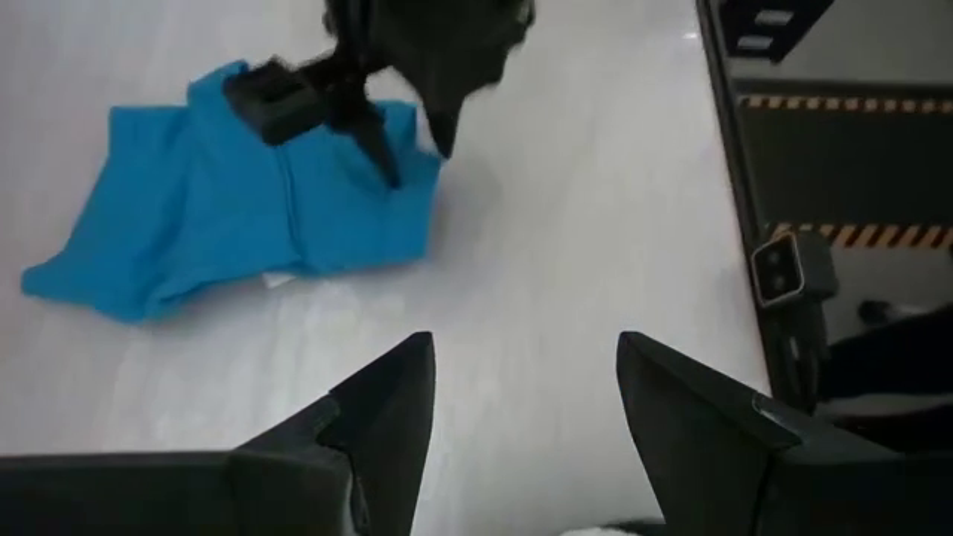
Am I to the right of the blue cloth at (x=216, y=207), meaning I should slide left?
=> Yes
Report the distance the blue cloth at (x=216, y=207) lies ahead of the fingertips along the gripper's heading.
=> Around 240 mm
